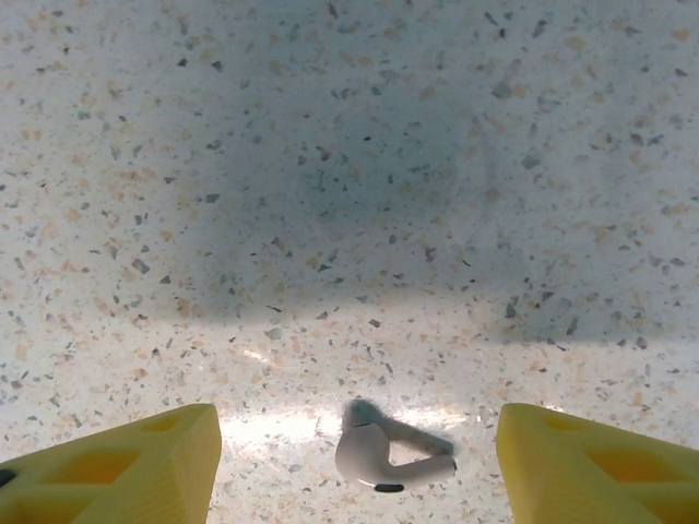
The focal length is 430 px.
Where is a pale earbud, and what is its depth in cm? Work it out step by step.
Position in the image: (363, 450)
Opposite edges: (338, 442), (430, 482)
Size in the image = √((430 - 338)² + (482 - 442)²) = 100 px
Real size ≈ 2.7 cm
Distance = focal length × real size / size in the image = 430 × 2.7 / 100 = 11.6 cm
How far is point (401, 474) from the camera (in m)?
0.114
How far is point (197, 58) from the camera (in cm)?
10.0
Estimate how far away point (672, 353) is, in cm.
10.7
